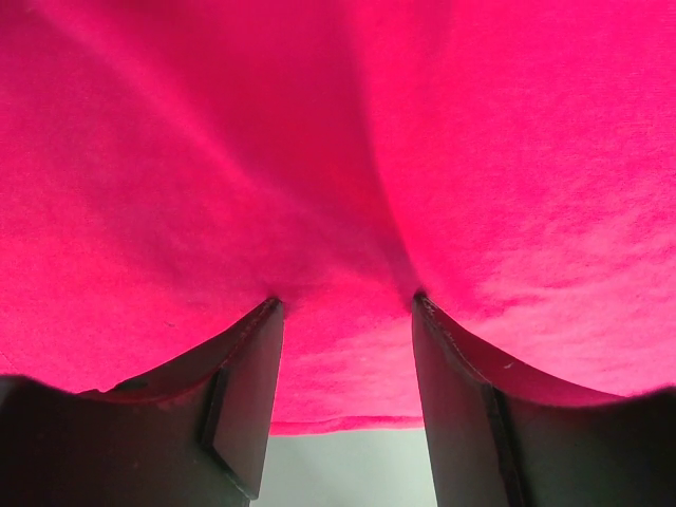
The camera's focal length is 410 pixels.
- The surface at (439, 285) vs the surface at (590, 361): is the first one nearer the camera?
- Yes
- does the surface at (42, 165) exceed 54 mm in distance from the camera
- Yes
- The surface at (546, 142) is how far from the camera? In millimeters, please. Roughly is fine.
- 110 mm
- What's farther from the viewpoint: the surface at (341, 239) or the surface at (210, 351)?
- The surface at (341, 239)
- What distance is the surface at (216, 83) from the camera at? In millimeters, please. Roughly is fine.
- 99 mm
